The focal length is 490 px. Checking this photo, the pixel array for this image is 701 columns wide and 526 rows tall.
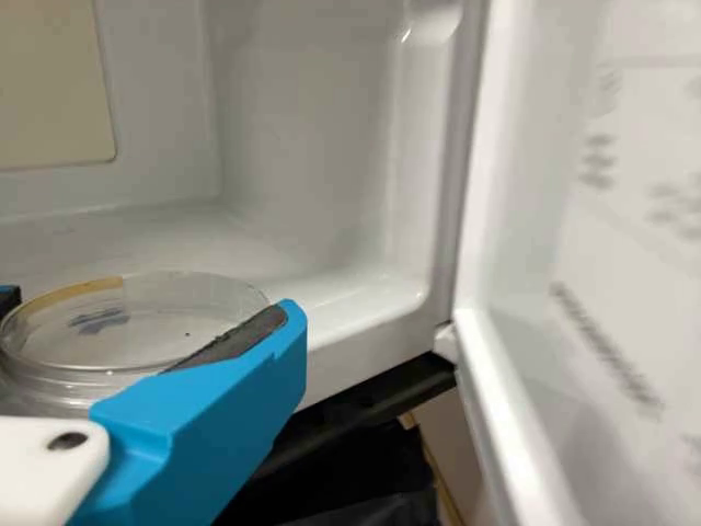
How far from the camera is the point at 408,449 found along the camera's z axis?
0.906 ft

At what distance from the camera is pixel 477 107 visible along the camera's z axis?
22.1 cm

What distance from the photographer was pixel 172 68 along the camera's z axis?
0.40m

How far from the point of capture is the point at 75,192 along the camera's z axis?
0.41m

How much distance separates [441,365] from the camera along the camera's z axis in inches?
10.71

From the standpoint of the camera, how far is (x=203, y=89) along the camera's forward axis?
1.343 ft

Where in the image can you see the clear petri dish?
(142, 323)

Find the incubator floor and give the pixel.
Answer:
(246, 236)

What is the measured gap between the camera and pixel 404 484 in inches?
10.21

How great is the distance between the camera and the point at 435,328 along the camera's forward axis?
0.856 feet
